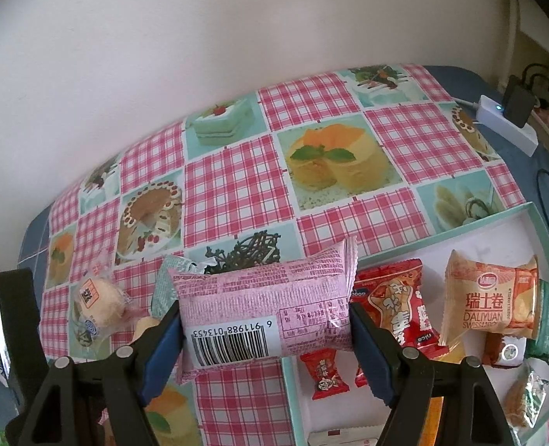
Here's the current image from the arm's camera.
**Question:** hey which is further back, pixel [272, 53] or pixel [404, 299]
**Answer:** Pixel [272, 53].

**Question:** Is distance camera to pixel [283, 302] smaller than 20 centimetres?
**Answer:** Yes.

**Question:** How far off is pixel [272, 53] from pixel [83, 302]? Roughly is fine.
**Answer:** 42 centimetres.

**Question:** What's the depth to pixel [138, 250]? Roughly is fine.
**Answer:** 26 centimetres.

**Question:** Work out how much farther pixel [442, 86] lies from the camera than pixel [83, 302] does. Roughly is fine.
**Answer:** 8 centimetres.

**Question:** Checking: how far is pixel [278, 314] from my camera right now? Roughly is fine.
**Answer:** 9 centimetres.

